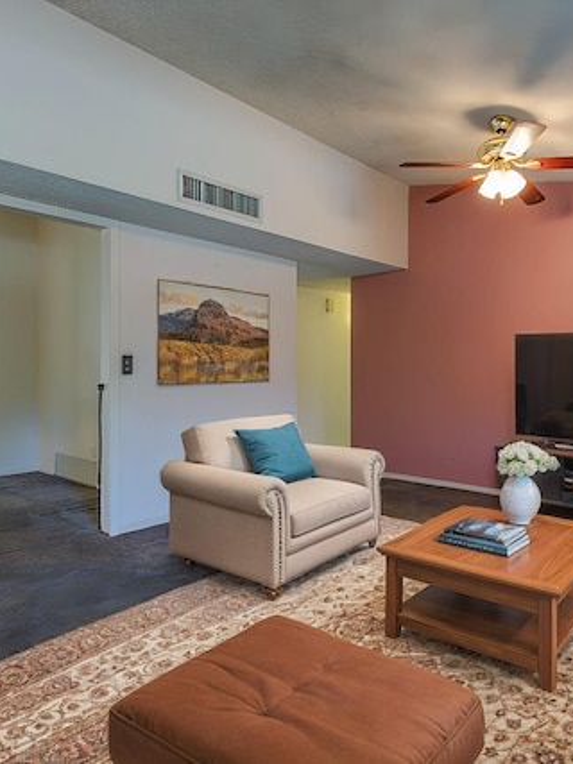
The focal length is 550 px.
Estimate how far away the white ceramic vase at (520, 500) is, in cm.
269.1
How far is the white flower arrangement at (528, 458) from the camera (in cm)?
271.5
